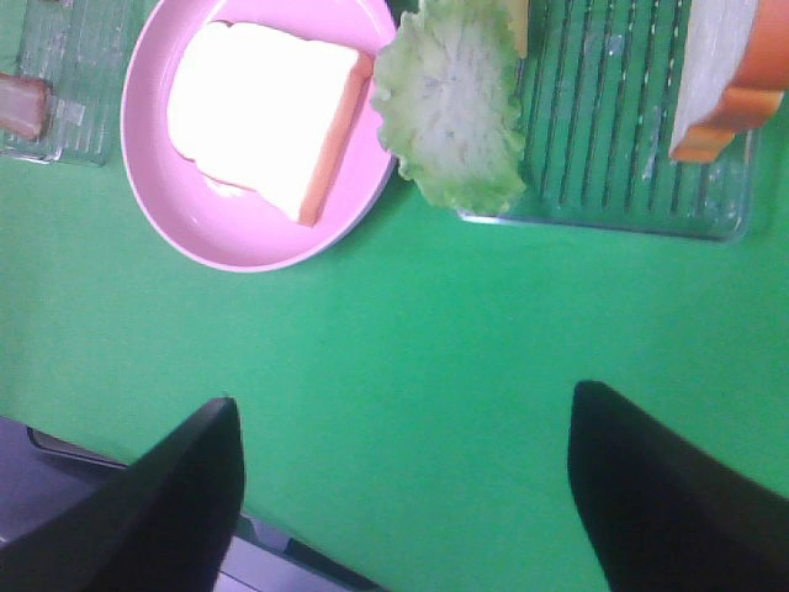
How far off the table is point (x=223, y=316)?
0.0 centimetres
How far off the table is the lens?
33.9 centimetres
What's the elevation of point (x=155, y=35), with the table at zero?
2.4 centimetres
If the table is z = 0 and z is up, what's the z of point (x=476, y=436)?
0.0 centimetres
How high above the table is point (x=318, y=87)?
2.4 centimetres
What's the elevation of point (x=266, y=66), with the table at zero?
2.5 centimetres
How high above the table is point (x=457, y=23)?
7.1 centimetres
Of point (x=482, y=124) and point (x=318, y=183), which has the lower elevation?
Point (x=318, y=183)
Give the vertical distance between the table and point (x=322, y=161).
1.9 centimetres
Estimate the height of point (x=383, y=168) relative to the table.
2.6 centimetres
